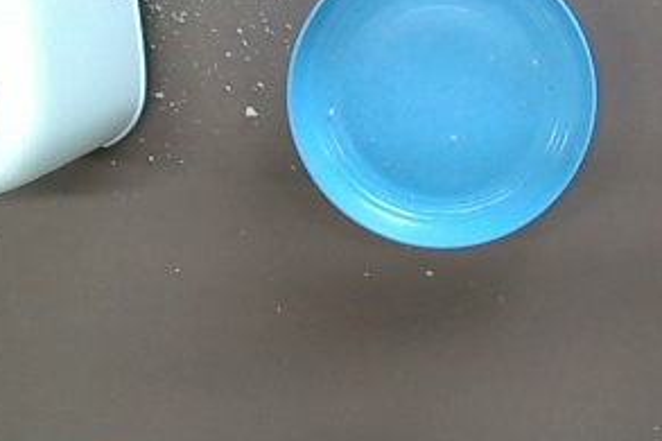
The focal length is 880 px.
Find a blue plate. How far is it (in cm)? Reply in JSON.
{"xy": [441, 73], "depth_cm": 57.5}
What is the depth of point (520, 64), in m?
0.573
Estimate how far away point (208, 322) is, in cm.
61.8
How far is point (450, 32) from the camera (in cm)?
56.9
